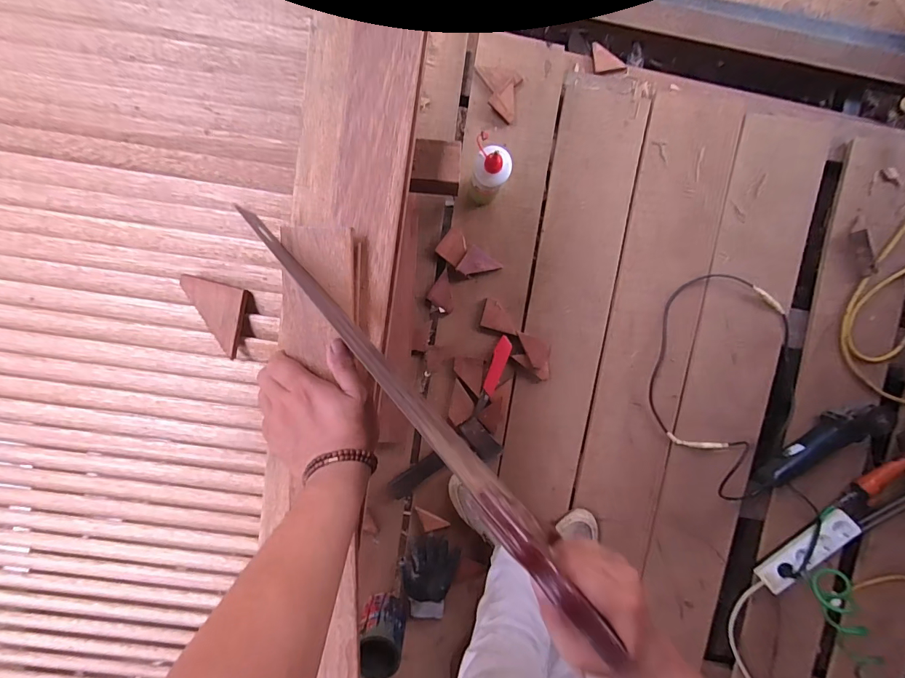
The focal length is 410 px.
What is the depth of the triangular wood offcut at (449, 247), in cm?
89.7
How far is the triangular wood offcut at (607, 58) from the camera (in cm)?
90.2
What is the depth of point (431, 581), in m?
1.010
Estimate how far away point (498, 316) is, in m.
0.919
